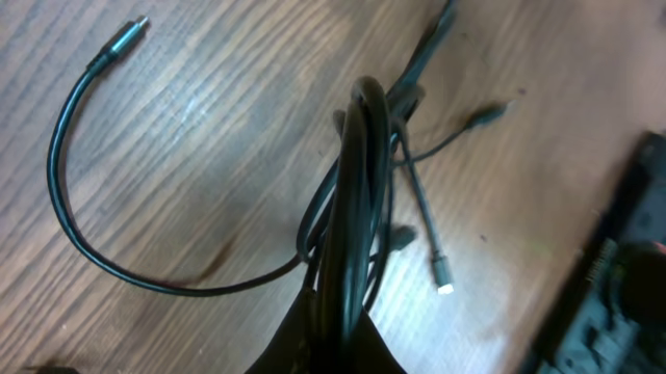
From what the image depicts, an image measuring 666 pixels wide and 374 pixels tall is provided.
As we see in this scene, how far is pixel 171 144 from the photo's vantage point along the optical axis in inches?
7.95

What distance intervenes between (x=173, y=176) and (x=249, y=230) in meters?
0.057

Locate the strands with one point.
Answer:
(358, 178)

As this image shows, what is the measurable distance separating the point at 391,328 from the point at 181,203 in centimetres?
17.8

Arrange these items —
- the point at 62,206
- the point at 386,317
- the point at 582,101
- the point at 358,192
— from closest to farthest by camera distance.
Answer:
the point at 358,192 → the point at 62,206 → the point at 386,317 → the point at 582,101

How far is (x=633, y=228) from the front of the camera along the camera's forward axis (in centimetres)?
30.3

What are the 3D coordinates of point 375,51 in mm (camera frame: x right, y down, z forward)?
(29, -97, 240)

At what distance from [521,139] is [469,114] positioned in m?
0.058

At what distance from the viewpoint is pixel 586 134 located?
312 mm

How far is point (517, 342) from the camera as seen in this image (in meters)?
0.302

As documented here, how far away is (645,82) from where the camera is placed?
0.332 metres

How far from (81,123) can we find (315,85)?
13.9 cm

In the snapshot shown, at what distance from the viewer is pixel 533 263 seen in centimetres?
30.1

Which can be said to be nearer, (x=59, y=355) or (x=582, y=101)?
(x=59, y=355)

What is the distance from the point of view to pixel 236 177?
0.215 m

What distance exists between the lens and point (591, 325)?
289 millimetres

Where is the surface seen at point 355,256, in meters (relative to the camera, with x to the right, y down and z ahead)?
(0.004, 0.014, 0.068)

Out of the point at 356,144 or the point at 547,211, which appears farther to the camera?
the point at 547,211
